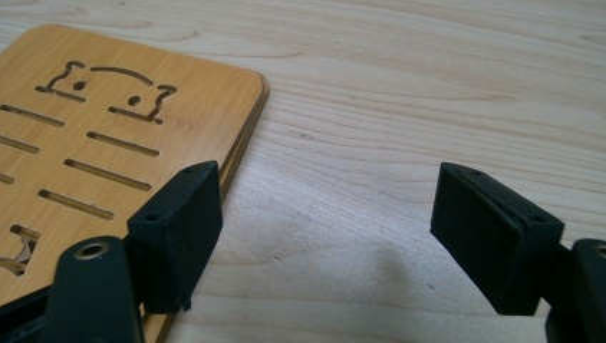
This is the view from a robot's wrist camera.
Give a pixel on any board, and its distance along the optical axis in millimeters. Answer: [106, 121], 148 millimetres
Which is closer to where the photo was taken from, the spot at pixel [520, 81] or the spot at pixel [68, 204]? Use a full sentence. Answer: When the spot at pixel [520, 81] and the spot at pixel [68, 204] are compared by distance to the camera, the closer is the spot at pixel [68, 204].
